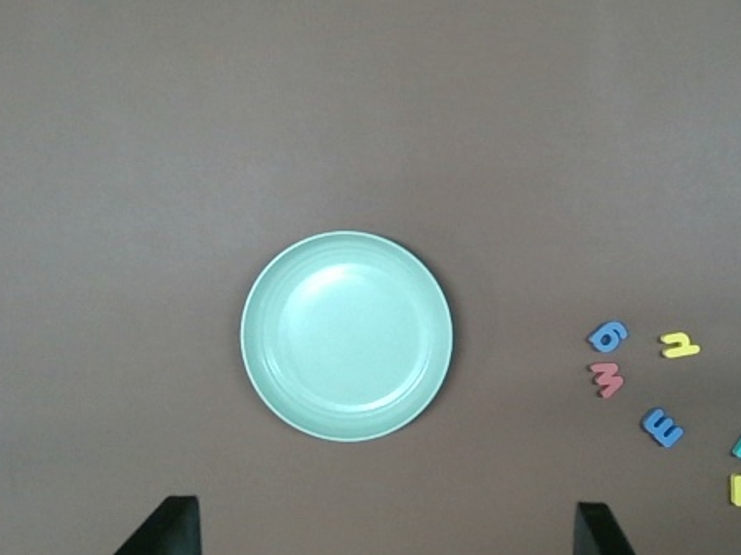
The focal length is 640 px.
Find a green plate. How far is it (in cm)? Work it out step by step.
Position in the image: (348, 320)
Opposite edges: (272, 261), (420, 410)
Size in the image = √((420 - 272)² + (410 - 261)²) = 210 px
Actual size ≈ 19.8 cm
Distance from the camera = focal length × actual size / size in the image = 640 × 19.8 / 210 = 60.3 cm
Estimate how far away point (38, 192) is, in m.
0.609
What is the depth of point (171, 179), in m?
0.610
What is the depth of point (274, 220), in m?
0.614
